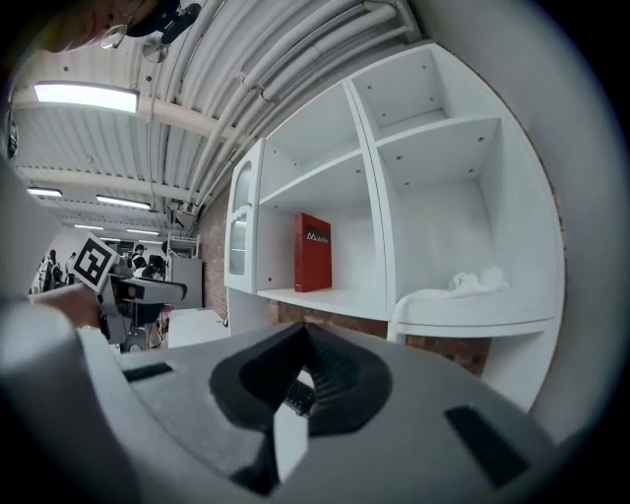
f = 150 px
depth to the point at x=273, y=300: 0.89 meters
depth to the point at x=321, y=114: 0.43 meters
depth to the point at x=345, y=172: 0.34 meters
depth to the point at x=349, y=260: 0.53 meters
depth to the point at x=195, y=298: 1.99 meters
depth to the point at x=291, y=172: 0.66 meters
